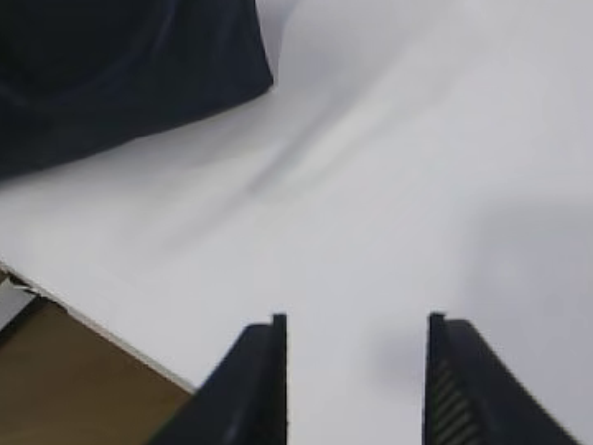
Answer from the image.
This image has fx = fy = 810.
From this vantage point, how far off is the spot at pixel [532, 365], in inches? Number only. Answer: 17.9
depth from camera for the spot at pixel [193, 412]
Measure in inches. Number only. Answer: 3.6
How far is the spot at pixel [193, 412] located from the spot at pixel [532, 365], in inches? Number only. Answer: 15.6
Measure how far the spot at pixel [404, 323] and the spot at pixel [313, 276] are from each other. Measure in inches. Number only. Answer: 2.5
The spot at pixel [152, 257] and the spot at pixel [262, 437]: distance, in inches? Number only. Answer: 16.4
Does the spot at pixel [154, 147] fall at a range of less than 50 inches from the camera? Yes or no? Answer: yes
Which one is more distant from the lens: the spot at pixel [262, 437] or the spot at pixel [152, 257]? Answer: spot at pixel [152, 257]
